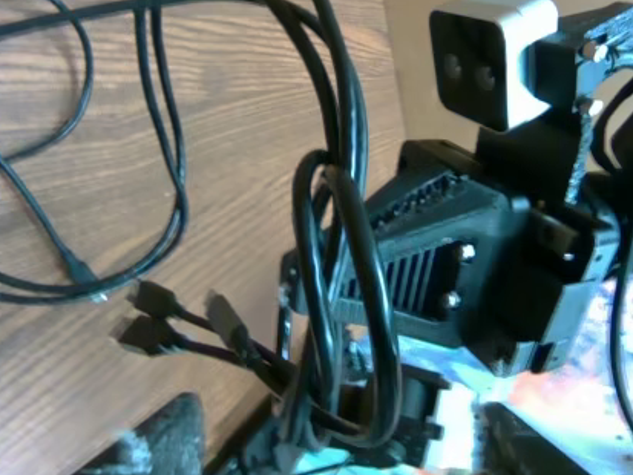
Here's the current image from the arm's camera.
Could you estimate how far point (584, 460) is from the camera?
38.5 cm
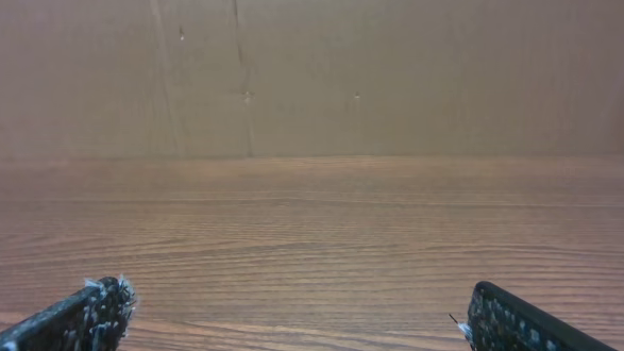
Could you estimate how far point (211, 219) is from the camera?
46.2 cm
